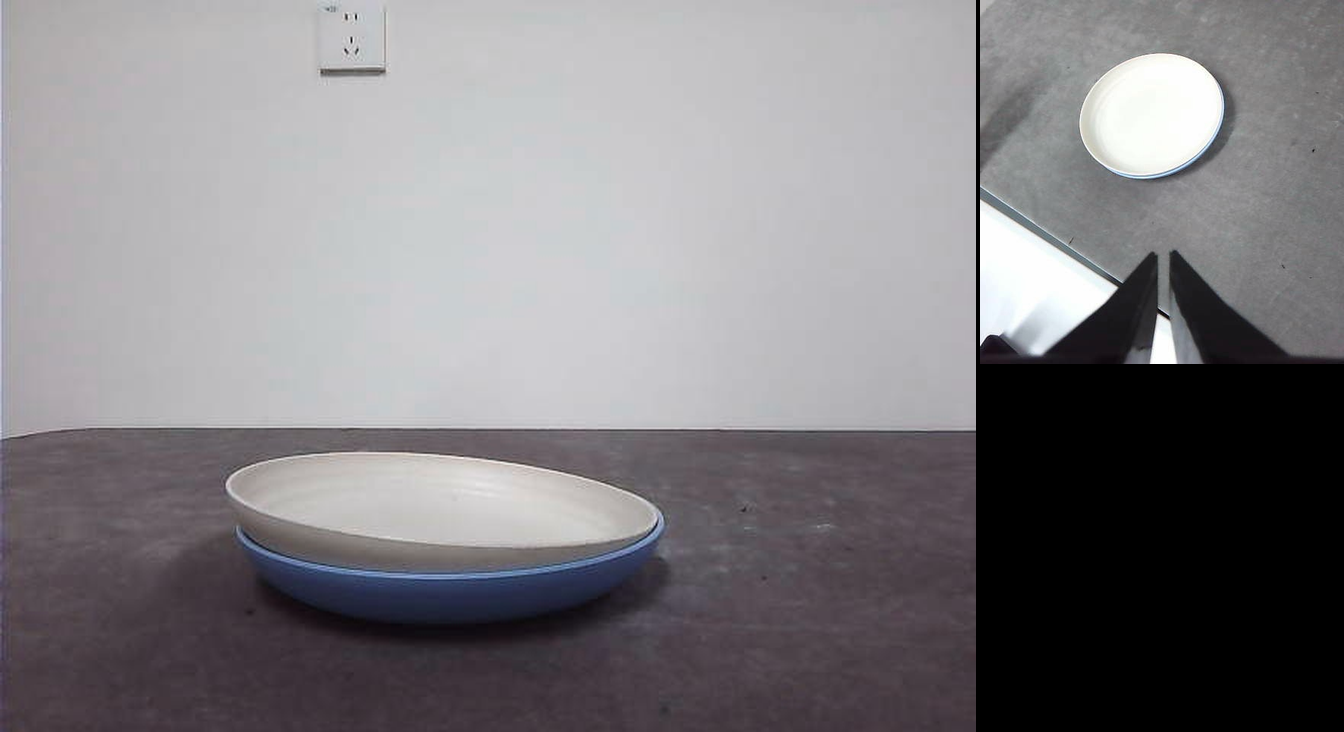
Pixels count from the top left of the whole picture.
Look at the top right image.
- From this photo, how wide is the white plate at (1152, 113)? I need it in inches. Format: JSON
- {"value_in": 7.8}
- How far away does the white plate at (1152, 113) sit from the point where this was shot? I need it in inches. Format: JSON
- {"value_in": 19.6}
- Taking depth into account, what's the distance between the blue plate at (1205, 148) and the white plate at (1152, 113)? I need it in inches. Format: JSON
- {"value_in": 4.4}
